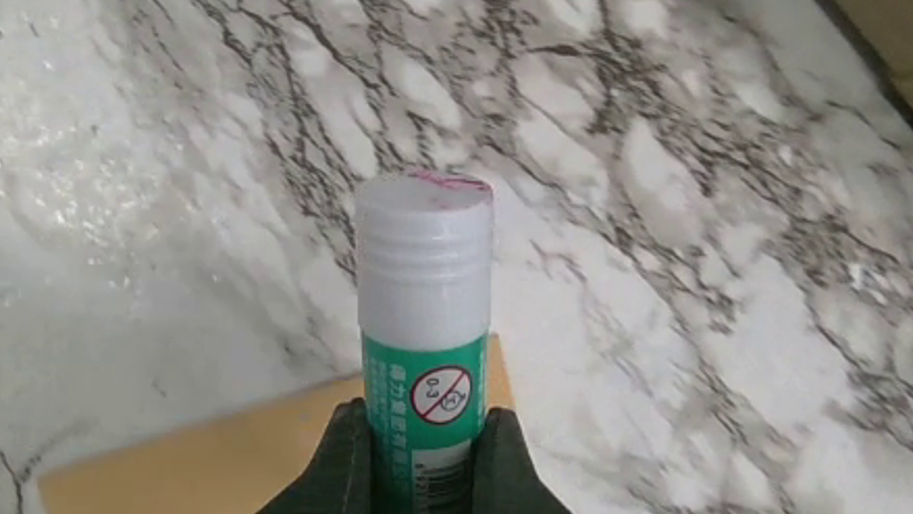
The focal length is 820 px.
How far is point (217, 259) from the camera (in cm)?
18.5
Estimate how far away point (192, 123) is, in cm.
18.2
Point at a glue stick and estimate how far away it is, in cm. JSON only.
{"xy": [421, 221], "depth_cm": 10.4}
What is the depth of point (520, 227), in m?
0.217
